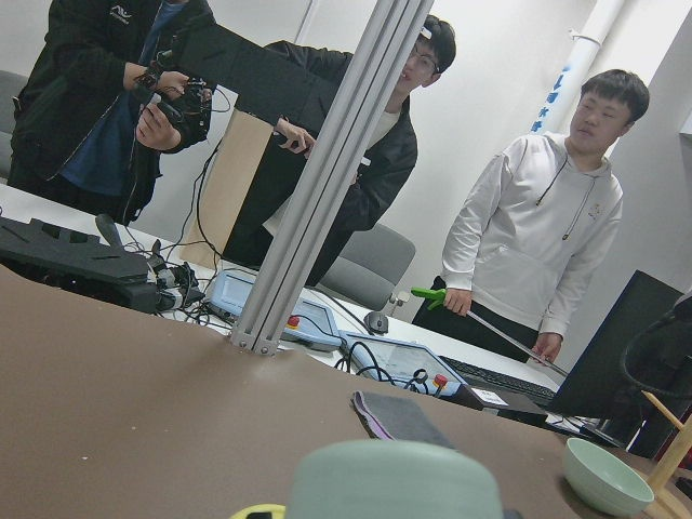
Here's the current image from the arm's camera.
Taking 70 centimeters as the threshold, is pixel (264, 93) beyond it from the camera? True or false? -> true
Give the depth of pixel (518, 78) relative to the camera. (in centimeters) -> Roughly 270.1 centimeters.
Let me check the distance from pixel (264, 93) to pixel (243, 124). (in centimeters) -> Around 8.8 centimeters, point to point.
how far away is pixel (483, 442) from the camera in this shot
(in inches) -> Maybe 30.9 inches.
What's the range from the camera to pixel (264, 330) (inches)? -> 28.2 inches, roughly.
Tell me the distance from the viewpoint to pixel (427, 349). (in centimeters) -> Looks like 133.1 centimeters.
